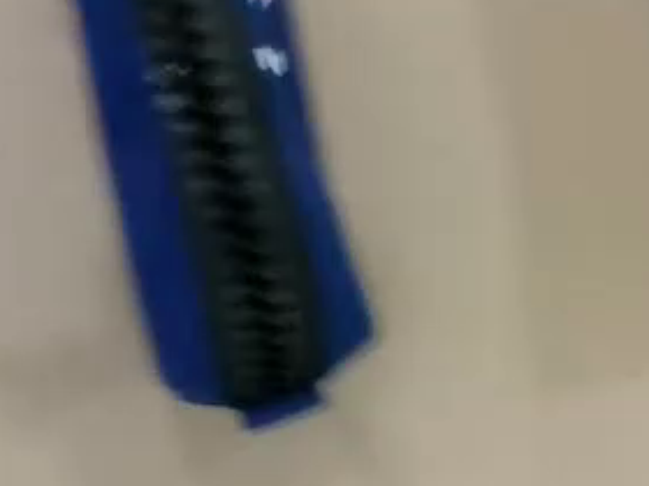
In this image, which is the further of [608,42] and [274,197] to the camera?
[608,42]

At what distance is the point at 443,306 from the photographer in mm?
354

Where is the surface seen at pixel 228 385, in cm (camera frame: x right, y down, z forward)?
(-2.9, 4.4, 25.7)

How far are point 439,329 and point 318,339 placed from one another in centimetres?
10.9

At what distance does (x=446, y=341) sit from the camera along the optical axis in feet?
1.165

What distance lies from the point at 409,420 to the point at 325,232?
0.412 ft

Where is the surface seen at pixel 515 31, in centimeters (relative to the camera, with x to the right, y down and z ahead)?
(8.4, -9.1, 35.2)

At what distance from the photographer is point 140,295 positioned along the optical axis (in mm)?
280

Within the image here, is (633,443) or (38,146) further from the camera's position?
(633,443)

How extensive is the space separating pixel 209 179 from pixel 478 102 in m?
0.155

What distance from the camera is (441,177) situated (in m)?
0.351

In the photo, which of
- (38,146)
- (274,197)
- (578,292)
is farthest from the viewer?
(578,292)

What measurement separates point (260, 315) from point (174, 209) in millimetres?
41

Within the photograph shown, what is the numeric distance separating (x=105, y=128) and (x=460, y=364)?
18.1 cm

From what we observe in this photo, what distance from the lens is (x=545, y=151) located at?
35.6 centimetres

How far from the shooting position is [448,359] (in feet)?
1.168

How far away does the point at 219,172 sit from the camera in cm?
23.9

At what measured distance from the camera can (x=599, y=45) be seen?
357 millimetres

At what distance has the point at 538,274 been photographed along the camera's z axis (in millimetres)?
359

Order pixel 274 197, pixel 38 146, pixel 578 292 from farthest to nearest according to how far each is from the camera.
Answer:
pixel 578 292
pixel 38 146
pixel 274 197

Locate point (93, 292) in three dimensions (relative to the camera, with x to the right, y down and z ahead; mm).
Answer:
(-94, 20, 336)

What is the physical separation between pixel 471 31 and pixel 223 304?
0.176 meters

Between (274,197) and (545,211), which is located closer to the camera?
(274,197)
